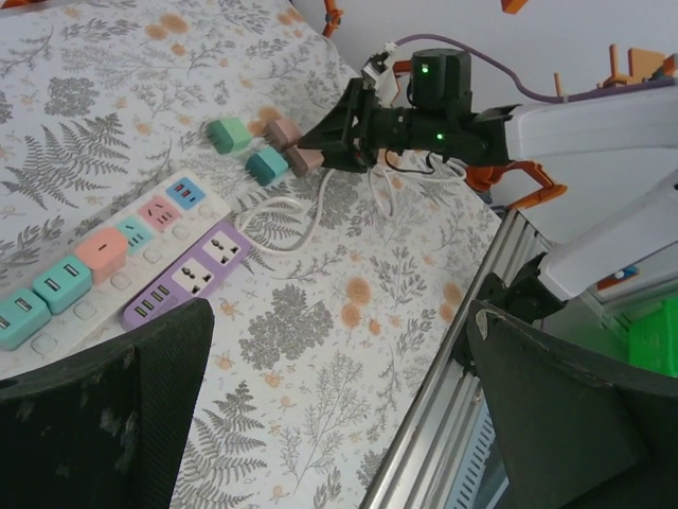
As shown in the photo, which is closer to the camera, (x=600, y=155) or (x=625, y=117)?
(x=625, y=117)

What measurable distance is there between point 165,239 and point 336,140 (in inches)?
10.13

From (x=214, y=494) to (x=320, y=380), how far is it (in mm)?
164

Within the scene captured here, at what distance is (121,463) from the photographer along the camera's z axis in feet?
0.291

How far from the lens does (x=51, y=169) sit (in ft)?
1.483

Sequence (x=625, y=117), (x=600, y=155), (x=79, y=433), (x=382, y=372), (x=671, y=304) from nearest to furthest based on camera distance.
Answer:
(x=79, y=433) < (x=625, y=117) < (x=382, y=372) < (x=600, y=155) < (x=671, y=304)

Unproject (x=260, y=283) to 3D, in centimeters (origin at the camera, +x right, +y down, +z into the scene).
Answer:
(-9.3, 3.5, 51.6)

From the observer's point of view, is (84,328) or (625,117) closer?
(84,328)

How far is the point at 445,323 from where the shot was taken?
25.11 inches

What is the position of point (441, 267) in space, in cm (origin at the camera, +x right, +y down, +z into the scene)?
(17.6, 2.0, 68.6)

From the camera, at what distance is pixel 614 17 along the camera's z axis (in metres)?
0.616

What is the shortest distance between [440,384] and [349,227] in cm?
26.1

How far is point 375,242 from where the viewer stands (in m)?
0.639

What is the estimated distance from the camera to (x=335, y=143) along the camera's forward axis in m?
0.557

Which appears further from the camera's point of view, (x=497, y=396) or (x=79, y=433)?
(x=497, y=396)

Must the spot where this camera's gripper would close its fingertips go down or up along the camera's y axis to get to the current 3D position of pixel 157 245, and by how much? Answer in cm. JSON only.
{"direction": "up", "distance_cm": 2.9}

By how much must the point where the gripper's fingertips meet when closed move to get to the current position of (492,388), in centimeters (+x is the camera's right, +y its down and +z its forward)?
(4.6, 2.1, -2.6)

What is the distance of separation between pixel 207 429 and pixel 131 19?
0.573 m

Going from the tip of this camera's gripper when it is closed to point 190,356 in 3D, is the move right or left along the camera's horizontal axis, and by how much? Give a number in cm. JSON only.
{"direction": "left", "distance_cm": 4.6}

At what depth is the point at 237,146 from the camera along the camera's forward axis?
0.573m

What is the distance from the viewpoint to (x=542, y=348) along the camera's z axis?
0.095 metres

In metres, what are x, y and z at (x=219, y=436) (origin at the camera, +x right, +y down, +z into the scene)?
(-0.117, 0.184, 0.420)

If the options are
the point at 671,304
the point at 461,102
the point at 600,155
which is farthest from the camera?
the point at 671,304

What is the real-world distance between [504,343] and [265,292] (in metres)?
0.423

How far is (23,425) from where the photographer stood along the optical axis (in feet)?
0.205

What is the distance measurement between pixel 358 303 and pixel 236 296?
171 mm

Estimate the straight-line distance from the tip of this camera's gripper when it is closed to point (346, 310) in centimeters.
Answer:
41.5
